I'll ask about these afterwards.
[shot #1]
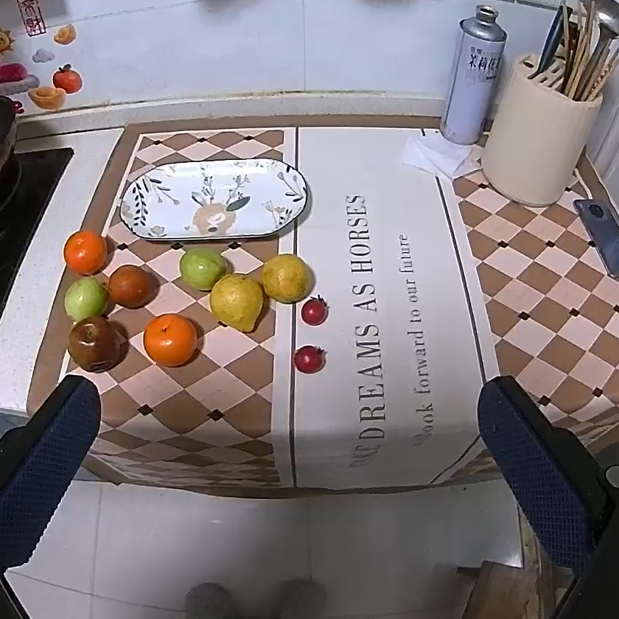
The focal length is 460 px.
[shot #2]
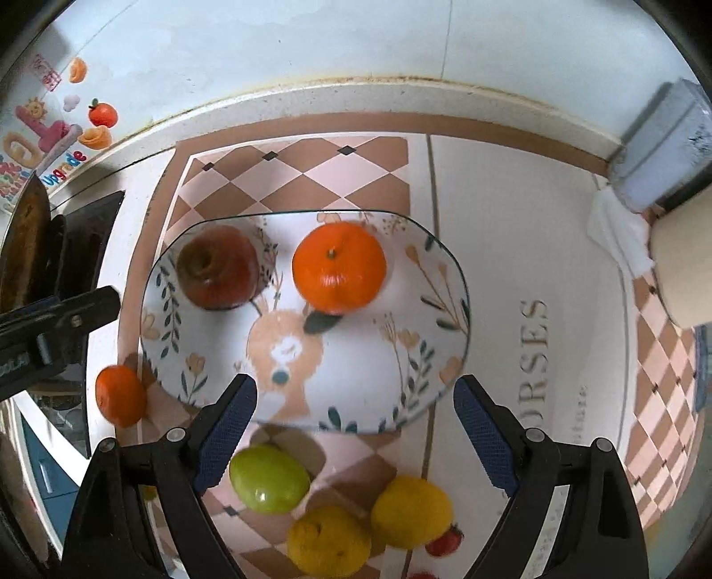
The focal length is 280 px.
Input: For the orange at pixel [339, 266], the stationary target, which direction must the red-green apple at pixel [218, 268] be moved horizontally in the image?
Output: right
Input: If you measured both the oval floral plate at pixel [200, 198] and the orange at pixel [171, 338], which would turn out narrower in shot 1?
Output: orange
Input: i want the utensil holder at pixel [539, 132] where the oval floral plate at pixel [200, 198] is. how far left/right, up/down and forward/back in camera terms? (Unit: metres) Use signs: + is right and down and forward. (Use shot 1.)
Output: [-0.487, 0.088, 0.120]
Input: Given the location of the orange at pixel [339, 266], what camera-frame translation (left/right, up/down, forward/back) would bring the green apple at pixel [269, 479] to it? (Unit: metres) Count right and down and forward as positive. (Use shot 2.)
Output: [0.047, -0.137, 0.015]
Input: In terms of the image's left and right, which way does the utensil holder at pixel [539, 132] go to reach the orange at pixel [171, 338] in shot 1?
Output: left
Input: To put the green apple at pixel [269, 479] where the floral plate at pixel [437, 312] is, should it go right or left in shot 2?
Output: right
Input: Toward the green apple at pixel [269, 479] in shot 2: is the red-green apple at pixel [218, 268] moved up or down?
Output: down
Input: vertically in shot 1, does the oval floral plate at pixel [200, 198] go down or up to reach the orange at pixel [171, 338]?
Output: down
